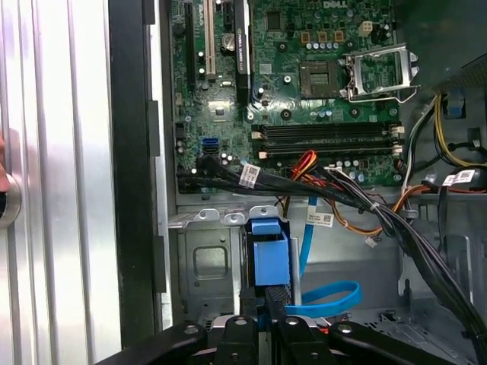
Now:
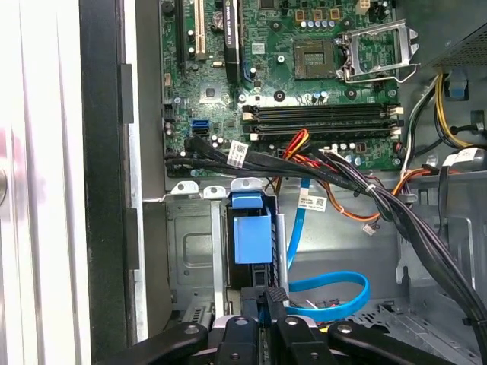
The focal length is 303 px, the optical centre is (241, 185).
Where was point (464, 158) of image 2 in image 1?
[463, 179]
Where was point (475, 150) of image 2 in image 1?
[473, 171]
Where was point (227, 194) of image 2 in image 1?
[246, 220]
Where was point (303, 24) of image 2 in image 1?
[308, 46]
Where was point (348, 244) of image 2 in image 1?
[352, 256]
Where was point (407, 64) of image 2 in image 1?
[408, 85]
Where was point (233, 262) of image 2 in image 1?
[253, 284]
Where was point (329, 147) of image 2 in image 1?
[334, 165]
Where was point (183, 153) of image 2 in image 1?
[193, 170]
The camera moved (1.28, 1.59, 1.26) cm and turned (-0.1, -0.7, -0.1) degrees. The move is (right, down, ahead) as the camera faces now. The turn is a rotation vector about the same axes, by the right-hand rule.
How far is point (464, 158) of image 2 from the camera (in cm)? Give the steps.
Same point in image 1: (463, 179)
Lens distortion: small
With the camera's turn undone = (463, 179) rotated by (0.1, 0.7, 0.1) degrees = (469, 179)
Disparity in y = 179 - 158 = 21 px
Pixels from centre = 179 - 185 = -6 px
Depth = (focal length · move down - pixels from centre · move ahead) / disparity = (303 · 1.59 - (-6) · 1.26) / 21 = (481.77 - (-7.56)) / 21 = 489.33 / 21 = 23.3 cm
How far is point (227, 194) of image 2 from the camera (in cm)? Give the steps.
Same point in image 1: (246, 220)
Lens distortion: small
With the camera's turn undone = (246, 220) rotated by (0.1, 0.7, 0.1) degrees = (250, 219)
Disparity in y = 219 - 194 = 25 px
Pixels from centre = 219 - 185 = 34 px
Depth = (focal length · move down - pixels from centre · move ahead) / disparity = (303 · 1.59 - 34 · 1.26) / 25 = (481.77 - 42.84) / 25 = 438.93 / 25 = 17.6 cm
